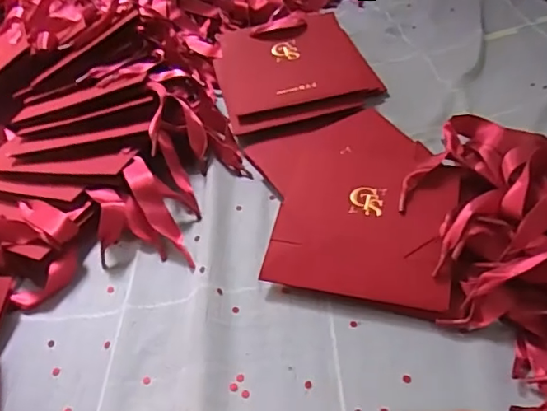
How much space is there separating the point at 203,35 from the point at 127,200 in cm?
34.2

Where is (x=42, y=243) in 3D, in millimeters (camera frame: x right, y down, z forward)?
(-190, 31, 441)

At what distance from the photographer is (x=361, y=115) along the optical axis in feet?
1.809

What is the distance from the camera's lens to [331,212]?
1.436ft

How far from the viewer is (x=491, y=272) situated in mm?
367

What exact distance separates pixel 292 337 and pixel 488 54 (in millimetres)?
463

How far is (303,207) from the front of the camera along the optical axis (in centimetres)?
44.6

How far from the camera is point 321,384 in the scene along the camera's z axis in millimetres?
354

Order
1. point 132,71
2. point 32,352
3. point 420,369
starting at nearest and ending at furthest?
point 420,369 < point 32,352 < point 132,71

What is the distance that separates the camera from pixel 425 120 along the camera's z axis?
0.553m

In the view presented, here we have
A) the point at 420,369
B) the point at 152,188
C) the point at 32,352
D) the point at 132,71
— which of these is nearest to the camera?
the point at 420,369

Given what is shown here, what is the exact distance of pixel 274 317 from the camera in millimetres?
397

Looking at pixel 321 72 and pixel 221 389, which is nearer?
pixel 221 389

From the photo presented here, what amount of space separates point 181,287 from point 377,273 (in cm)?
15.4

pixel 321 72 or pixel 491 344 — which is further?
pixel 321 72

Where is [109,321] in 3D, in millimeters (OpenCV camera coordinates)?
(-126, 89, 408)

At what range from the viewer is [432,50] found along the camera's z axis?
26.03 inches

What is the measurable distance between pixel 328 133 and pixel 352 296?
19.3 centimetres

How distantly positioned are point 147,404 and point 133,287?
0.353 ft

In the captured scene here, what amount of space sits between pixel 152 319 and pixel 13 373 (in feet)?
0.340

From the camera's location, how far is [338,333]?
38.0 cm

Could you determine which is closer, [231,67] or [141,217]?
[141,217]

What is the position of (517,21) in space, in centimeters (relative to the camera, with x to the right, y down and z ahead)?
(32.8, -24.8, 71.5)
